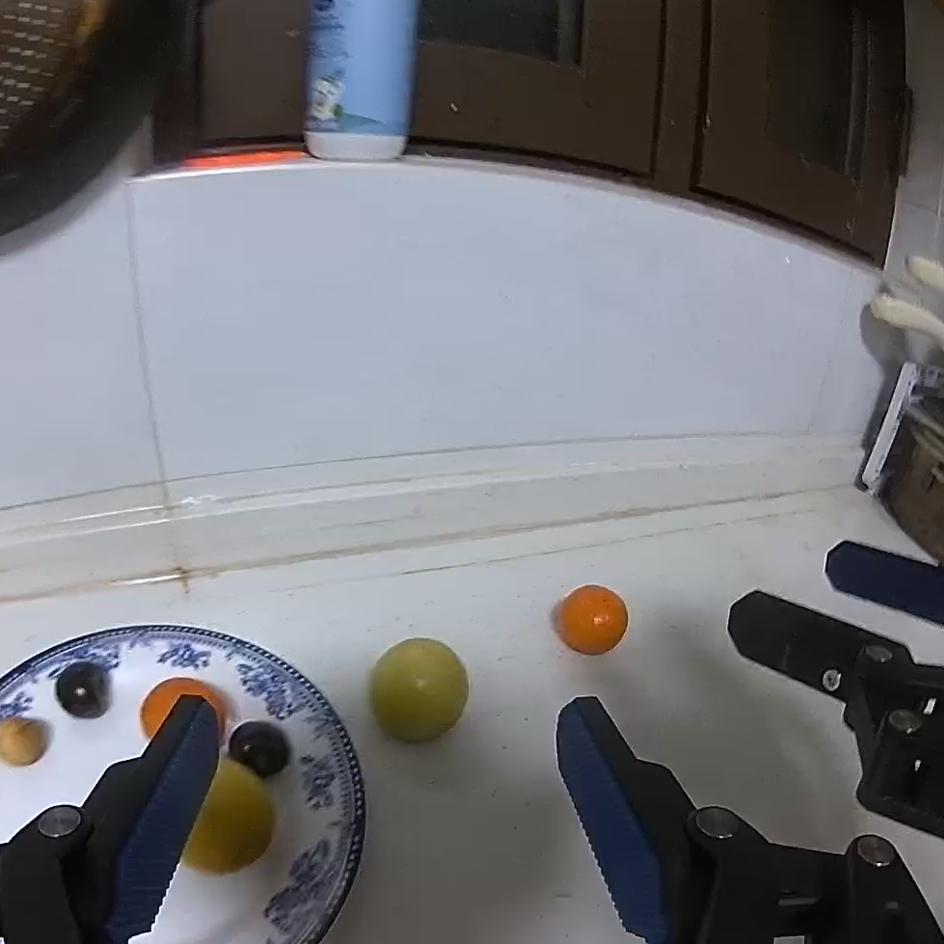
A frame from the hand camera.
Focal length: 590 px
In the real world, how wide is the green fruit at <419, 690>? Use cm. approx. 4.7 cm
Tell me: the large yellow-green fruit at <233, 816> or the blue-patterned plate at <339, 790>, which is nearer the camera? the large yellow-green fruit
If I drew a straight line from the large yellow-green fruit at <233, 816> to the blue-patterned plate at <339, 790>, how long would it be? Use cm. approx. 5.6 cm
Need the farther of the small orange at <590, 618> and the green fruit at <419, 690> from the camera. the small orange
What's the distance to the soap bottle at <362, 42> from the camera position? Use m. approx. 0.226 m
